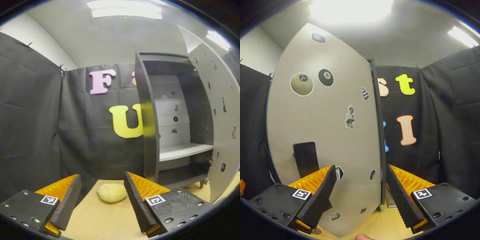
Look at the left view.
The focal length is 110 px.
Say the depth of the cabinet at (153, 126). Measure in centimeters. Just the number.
49.2
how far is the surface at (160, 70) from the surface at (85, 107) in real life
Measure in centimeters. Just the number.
76.1
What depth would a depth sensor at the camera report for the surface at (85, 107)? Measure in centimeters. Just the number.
97.1
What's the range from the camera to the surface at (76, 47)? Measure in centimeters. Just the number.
170.6
